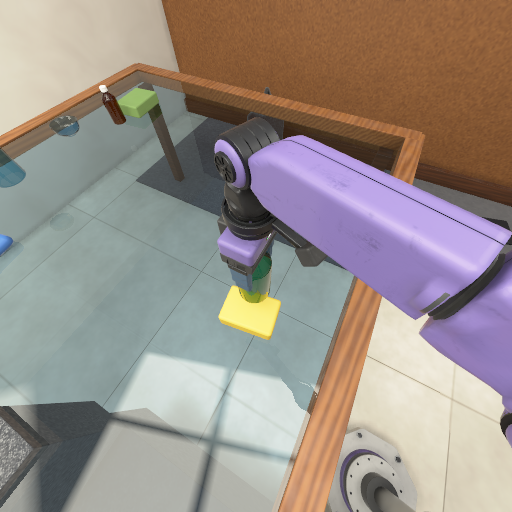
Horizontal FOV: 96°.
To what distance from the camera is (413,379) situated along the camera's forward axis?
115.8 cm

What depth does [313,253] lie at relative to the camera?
23.8 centimetres

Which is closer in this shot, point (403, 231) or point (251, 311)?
point (403, 231)

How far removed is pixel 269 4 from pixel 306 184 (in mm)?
2160

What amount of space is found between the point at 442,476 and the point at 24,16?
10.062ft

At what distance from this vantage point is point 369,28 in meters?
1.40

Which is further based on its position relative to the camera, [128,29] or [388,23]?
[128,29]

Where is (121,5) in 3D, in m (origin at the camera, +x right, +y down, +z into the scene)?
(-0.952, -1.773, 1.607)

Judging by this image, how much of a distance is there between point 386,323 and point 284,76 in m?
1.97

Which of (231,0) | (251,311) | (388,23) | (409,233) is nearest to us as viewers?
(409,233)

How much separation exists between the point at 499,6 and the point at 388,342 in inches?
70.28

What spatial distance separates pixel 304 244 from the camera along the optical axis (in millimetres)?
251

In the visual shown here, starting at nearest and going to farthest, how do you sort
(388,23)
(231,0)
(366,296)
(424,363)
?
1. (366,296)
2. (424,363)
3. (388,23)
4. (231,0)

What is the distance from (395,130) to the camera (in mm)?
962

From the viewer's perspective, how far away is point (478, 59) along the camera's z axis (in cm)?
128.7

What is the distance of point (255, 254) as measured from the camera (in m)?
0.27

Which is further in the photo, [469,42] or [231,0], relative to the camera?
[231,0]

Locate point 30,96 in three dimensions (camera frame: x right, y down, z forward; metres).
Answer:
(-1.377, -0.974, 1.387)

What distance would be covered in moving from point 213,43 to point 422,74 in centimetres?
160.1

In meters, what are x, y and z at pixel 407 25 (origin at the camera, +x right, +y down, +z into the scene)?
(0.877, -1.335, 1.316)

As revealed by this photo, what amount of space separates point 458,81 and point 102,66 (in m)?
2.39

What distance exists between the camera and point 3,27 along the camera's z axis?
47.06 inches

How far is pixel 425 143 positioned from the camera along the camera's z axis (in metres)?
1.72
